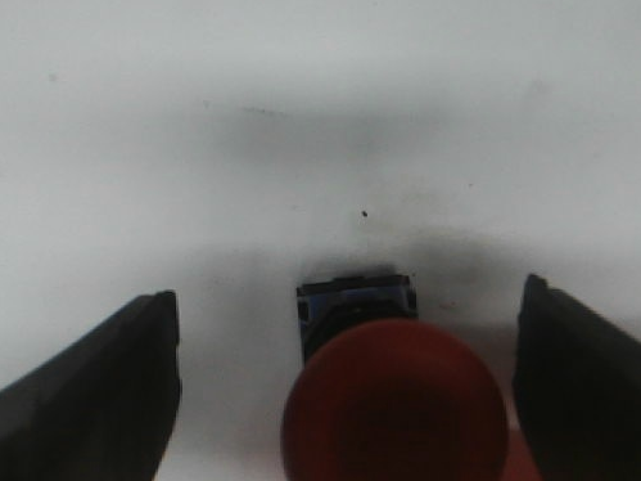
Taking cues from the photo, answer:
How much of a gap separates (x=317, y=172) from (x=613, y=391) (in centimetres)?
11.0

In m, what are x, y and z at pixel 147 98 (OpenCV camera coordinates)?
(-0.048, -0.039, 0.174)

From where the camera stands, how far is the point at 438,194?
18.3 centimetres

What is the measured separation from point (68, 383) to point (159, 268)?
96 mm

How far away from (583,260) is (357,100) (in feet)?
0.273

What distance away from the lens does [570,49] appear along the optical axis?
18.3 cm

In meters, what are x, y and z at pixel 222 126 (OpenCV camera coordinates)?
(-0.027, -0.032, 0.176)

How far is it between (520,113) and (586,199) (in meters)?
0.033

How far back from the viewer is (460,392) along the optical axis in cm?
11.0

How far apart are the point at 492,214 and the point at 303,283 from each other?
59 mm

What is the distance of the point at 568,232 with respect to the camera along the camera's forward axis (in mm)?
187

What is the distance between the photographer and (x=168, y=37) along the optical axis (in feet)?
0.569

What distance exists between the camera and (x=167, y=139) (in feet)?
0.575

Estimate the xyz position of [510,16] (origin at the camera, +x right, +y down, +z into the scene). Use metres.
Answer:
(0.057, -0.067, 0.181)

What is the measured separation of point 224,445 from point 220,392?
0.047 ft

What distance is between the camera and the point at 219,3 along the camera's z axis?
17.4 centimetres

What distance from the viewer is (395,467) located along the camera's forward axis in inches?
4.29

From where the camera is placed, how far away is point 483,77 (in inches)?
7.16
